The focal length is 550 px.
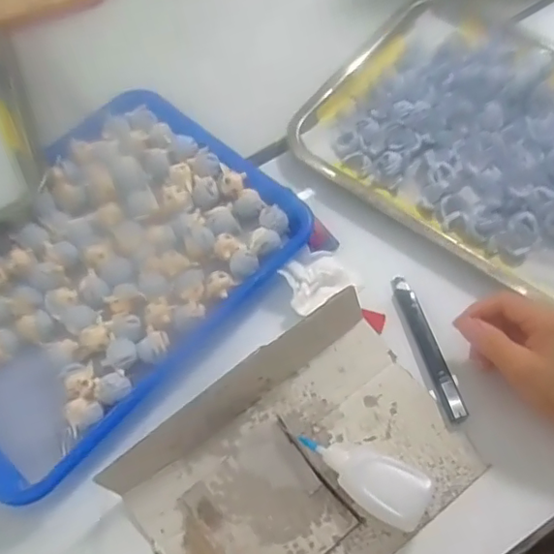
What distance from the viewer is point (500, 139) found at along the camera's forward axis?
52.3 cm

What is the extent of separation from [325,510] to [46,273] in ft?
0.988

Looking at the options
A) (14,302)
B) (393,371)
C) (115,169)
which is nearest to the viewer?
(393,371)

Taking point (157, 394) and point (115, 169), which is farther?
point (115, 169)

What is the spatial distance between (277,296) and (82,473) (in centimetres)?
20.4

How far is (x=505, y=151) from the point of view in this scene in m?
0.511

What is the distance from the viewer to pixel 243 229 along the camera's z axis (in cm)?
50.6

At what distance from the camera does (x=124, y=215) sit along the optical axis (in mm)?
511

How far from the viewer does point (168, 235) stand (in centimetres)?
49.6

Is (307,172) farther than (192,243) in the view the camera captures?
Yes

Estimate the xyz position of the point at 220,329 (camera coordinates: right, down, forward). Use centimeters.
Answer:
(-4.5, 4.6, 45.7)

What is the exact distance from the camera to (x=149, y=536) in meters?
0.396

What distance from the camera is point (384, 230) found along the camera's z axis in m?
0.498

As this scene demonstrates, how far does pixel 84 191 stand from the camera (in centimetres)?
53.4

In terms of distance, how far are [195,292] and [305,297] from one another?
0.302 ft

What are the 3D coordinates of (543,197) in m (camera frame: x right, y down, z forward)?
(0.237, -0.069, 0.476)

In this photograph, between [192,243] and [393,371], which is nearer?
[393,371]

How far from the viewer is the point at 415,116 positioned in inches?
21.04

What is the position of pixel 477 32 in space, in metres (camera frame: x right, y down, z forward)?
(0.212, -0.251, 0.590)

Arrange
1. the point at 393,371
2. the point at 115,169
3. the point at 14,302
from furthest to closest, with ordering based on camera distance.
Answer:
the point at 115,169, the point at 14,302, the point at 393,371

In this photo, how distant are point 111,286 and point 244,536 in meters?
0.233

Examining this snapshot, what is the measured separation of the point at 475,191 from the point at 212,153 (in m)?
0.244

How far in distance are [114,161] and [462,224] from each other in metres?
0.321
